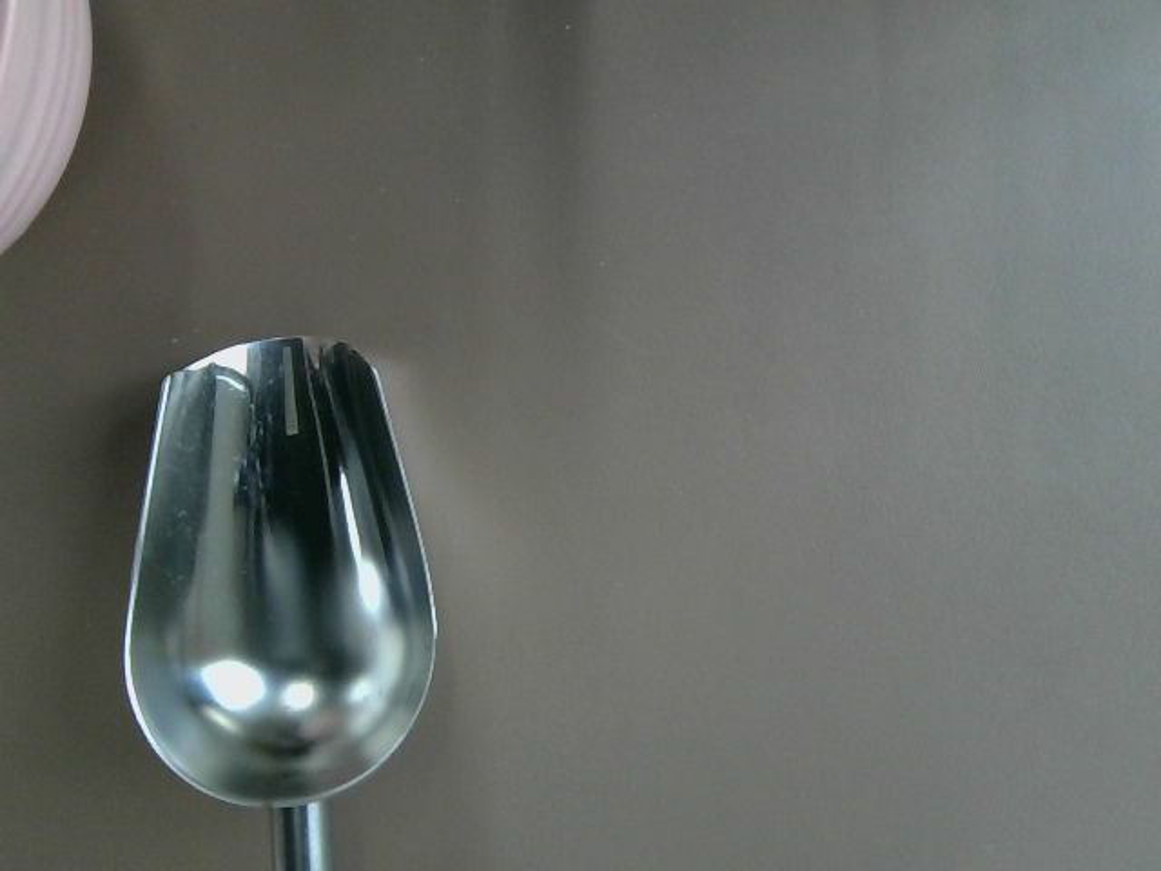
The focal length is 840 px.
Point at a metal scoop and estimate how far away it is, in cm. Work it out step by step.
Position in the image: (280, 636)
Edge pixels: (262, 805), (312, 339)
Size in the image = √((312 - 262)² + (805 - 339)²) = 469 px
Actual size ≈ 15.0 cm
Distance from the camera = focal length · actual size / size in the image = 840 · 15.0 / 469 = 26.9 cm
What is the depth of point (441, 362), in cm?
29.2
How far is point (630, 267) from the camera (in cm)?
28.9
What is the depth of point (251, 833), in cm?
30.4
